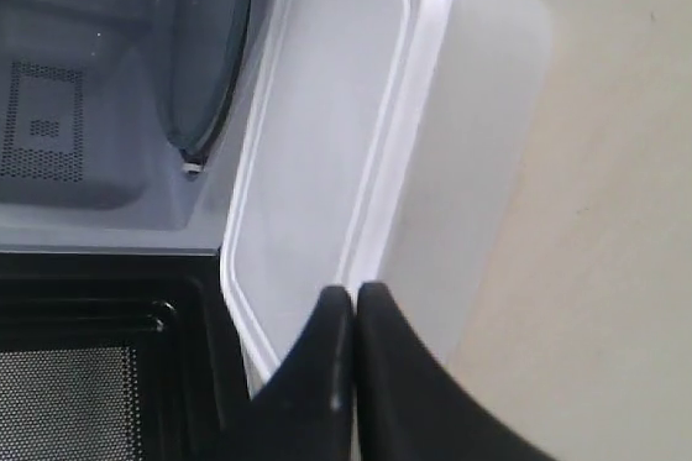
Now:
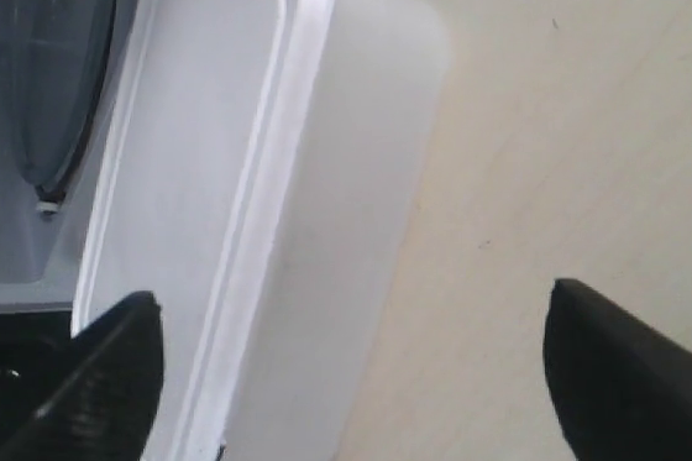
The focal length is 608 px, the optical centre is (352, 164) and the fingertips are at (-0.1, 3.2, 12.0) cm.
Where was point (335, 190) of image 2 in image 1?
[449, 161]
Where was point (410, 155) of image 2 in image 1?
[516, 130]
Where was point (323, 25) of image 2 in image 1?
[441, 24]
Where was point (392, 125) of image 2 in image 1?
[500, 105]
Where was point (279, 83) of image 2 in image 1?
[403, 72]
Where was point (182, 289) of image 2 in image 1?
[317, 242]
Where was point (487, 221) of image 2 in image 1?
[584, 190]
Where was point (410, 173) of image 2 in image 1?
[516, 147]
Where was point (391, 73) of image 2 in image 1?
[499, 60]
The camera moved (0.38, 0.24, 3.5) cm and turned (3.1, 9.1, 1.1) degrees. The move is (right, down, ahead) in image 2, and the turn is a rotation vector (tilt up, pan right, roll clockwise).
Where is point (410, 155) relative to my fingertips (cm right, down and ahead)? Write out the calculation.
Same point in image 1: (516, 130)
Lens distortion: small
Without the rotation = (516, 130) rotated by (-3.1, -9.1, -1.1) degrees = (415, 161)
Shift in y = 161 - 155 = 6 px, too small to triangulate
Depth by eye: about 19.9 cm
Right of the camera = (x - centre x) * depth / focal length = (410 - 352) * 19.9 / 608 = 1.9 cm
Down from the camera = (y - centre y) * depth / focal length = (155 - 164) * 19.9 / 608 = -0.3 cm
From the fingertips = (right, down, depth) - fingertips = (1.9, -0.3, 19.9) - (-0.1, 3.2, 12.0) = (2.0, -3.5, 7.9) cm
Would closing now pinch that exact spot? no
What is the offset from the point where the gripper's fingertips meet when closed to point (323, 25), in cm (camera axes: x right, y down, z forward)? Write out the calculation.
Same point in image 1: (441, 24)
Lens distortion: small
Without the rotation = (441, 24) rotated by (-3.1, -9.1, -1.1) degrees = (341, 59)
Shift in y = 59 - 25 = 34 px
Pixels from centre = 59 - 164 = -105 px
Depth = (focal length * move down - pixels from centre * move ahead) / shift = (608 * 0.24 - (-105) * 3.5) / 34 = (145.92 - (-367.5)) / 34 = 513.42 / 34 = 15.1 cm
Right of the camera = (x - centre x) * depth / focal length = (323 - 352) * 15.1 / 608 = -0.7 cm
Down from the camera = (y - centre y) * depth / focal length = (25 - 164) * 15.1 / 608 = -3.5 cm
From the fingertips = (right, down, depth) - fingertips = (-0.7, -3.5, 15.1) - (-0.1, 3.2, 12.0) = (-0.6, -6.7, 3.1) cm
Would closing now pinch that exact spot? no
